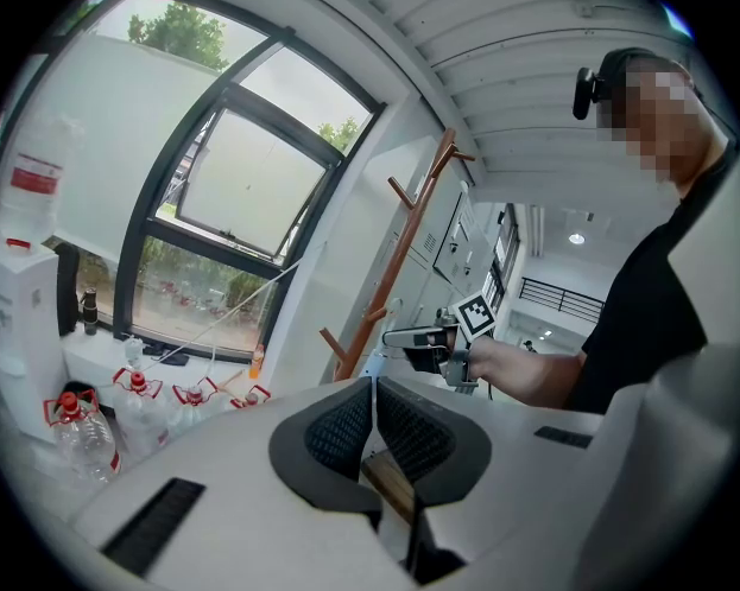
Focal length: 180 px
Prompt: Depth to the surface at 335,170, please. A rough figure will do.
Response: 105 centimeters

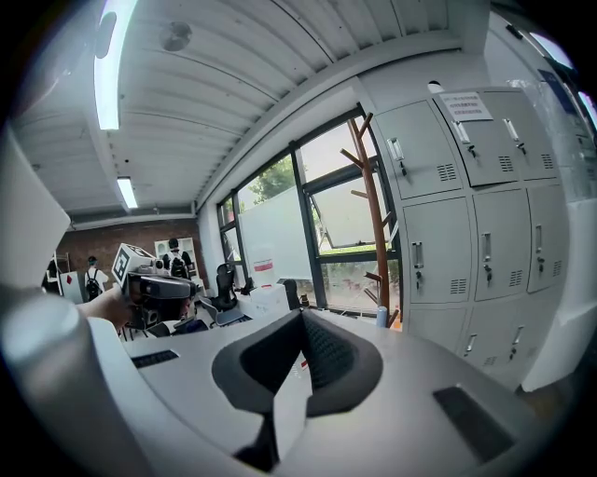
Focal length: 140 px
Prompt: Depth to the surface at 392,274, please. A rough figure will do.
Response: 128 centimeters

